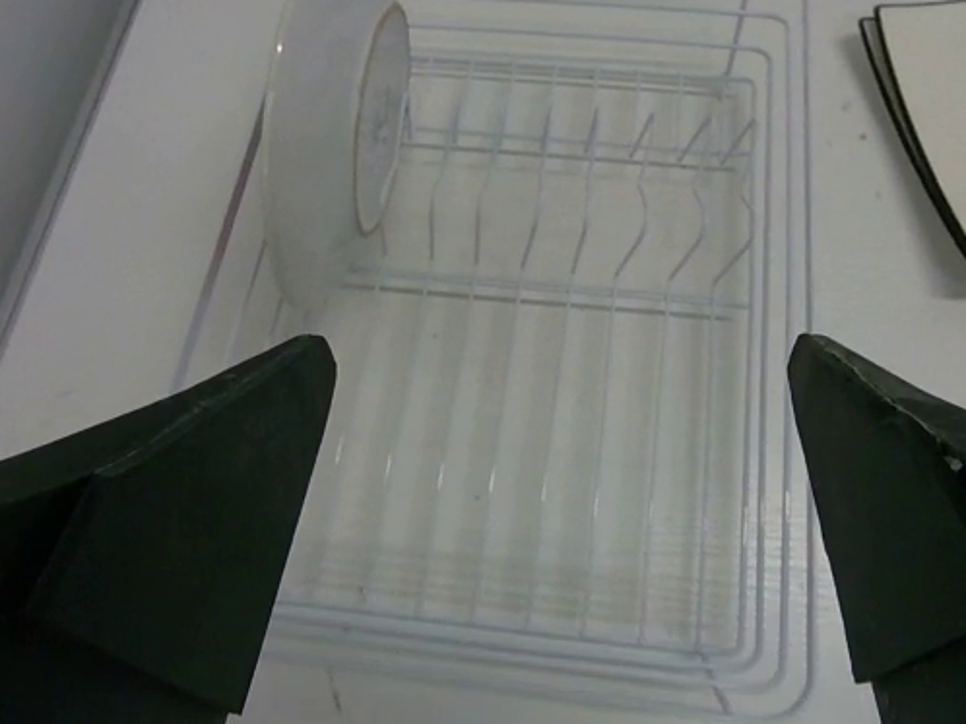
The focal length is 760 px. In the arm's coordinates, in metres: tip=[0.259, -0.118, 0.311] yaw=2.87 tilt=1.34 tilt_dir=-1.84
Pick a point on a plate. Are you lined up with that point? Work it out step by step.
Plate: at (336, 94)
Spot straight below the gripper: (588, 538)
Gap right in the image ≈ -0.108 m
Gap up in the image ≈ 0.168 m
Image right, in the arm's axes = (cos(yaw), sin(yaw)) = (cos(2.87), sin(2.87)) = (-0.963, 0.268)
Image up, in the arm's axes = (-sin(yaw), cos(yaw)) = (-0.268, -0.963)
Move = gap right * image right + gap up * image up = -0.108 * (-0.963, 0.268) + 0.168 * (-0.268, -0.963) = (0.059, -0.191) m
Goal = tip + move = (0.259, -0.118) + (0.059, -0.191) = (0.318, -0.309) m
Length of the move = sqrt(0.059^2 + (-0.191)^2) = 0.200 m
Lined up (within 0.02 m)? 0.200 >= 0.02, so no
